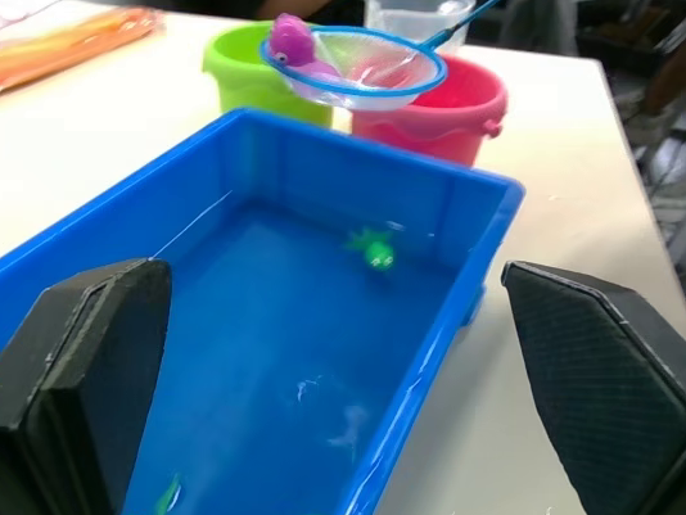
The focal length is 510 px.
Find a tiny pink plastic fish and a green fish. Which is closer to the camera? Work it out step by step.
Tiny pink plastic fish: pixel (292, 39), depth ~ 28.8 cm
Green fish: pixel (375, 248), depth ~ 31.7 cm
Compare the depths: 28.8 < 31.7
Answer: tiny pink plastic fish
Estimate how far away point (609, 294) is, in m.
0.072
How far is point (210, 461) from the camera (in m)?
0.222
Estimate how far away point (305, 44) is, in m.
0.291
